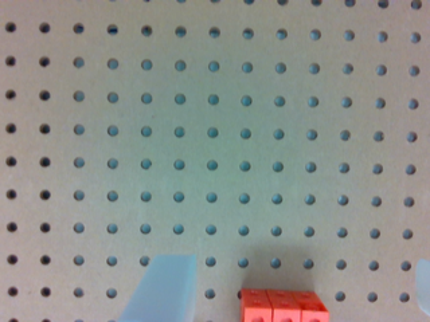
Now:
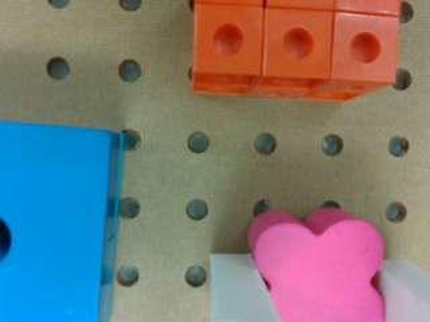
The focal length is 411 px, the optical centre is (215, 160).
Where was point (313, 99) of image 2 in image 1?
out of view
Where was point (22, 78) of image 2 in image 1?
out of view
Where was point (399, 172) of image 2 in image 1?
out of view
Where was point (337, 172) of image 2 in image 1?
out of view
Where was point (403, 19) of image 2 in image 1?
[340, 298]
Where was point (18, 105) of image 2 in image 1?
out of view
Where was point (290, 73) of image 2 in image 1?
out of view
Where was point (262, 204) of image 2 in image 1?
out of view
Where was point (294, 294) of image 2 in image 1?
out of view
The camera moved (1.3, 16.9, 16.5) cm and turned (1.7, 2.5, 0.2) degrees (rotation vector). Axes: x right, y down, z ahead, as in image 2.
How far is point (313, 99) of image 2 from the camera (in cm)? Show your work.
In image 1: out of view, so can't triangulate
Depth by eye ≈ 15.1 cm
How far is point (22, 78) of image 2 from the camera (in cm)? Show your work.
In image 1: out of view, so can't triangulate
Depth by eye ≈ 14.6 cm
